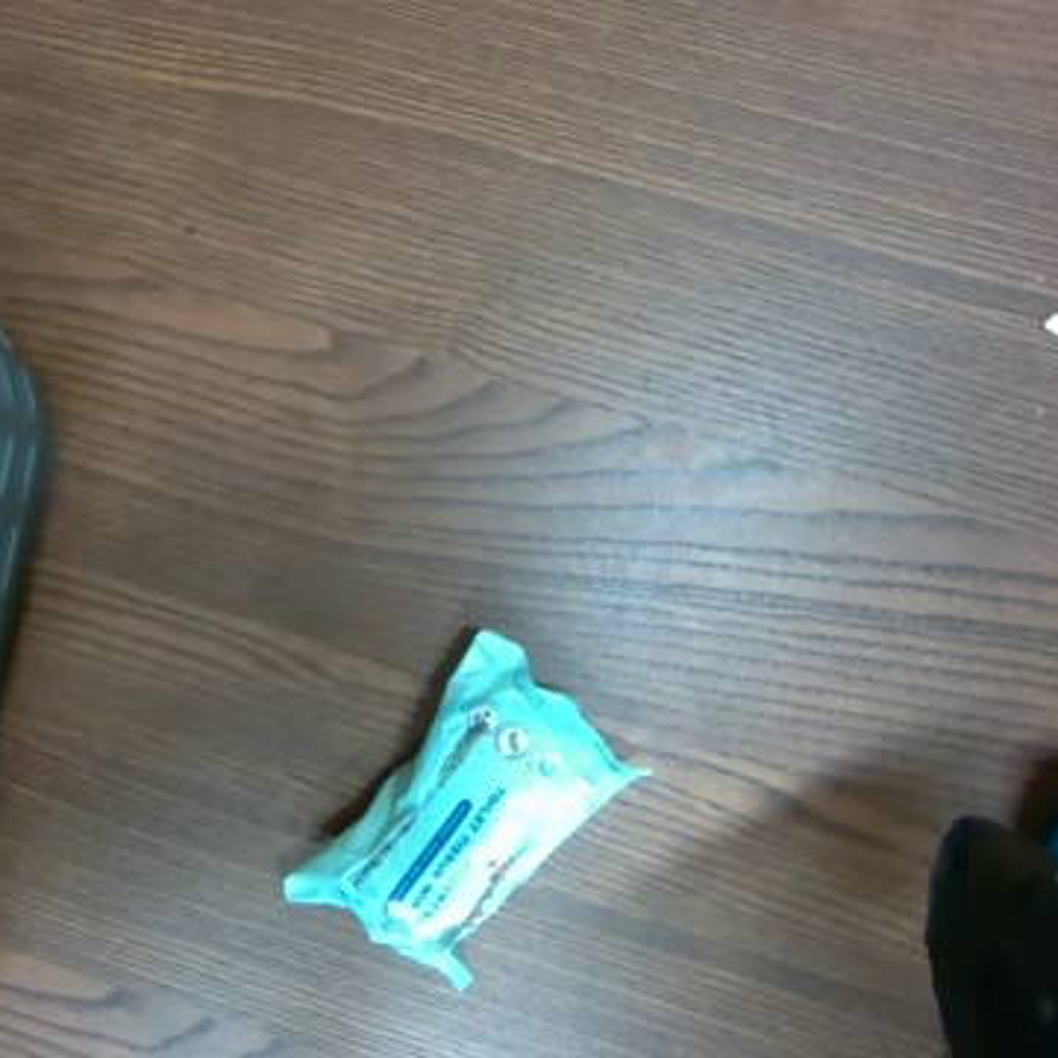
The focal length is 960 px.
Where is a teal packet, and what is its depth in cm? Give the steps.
Location: (512, 774)
Edge pixels: (377, 939), (567, 696)
Size in pixels = √((567 - 377)² + (939 - 696)²) = 308 px
Real size ≈ 11.6 cm
Depth = focal length × real size / size in pixels = 960 × 11.6 / 308 = 36.2 cm
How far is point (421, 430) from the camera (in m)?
0.390
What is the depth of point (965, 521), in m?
0.382
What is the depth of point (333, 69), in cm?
38.9
